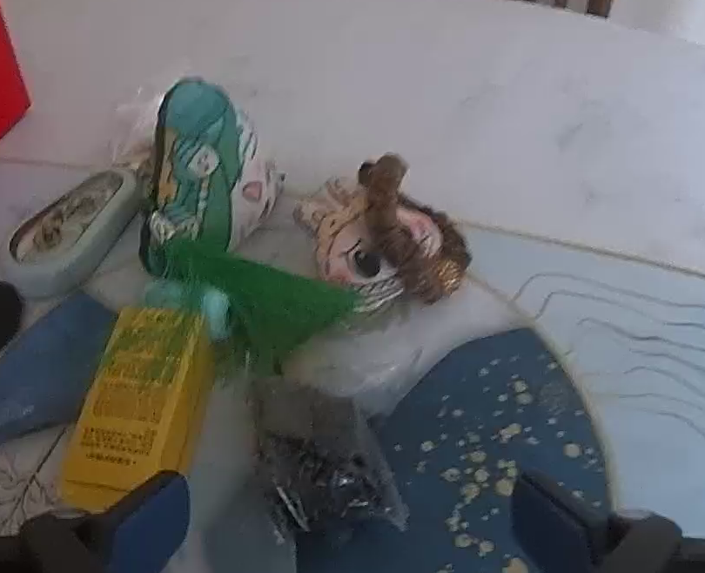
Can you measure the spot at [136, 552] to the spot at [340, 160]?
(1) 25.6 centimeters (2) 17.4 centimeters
1
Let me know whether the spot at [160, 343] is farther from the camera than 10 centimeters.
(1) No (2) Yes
2
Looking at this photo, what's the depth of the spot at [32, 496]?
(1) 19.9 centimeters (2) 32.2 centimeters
1
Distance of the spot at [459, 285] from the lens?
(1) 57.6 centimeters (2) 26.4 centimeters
2
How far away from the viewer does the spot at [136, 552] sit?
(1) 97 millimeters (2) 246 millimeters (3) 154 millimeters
1
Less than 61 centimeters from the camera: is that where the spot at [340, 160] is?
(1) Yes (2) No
1
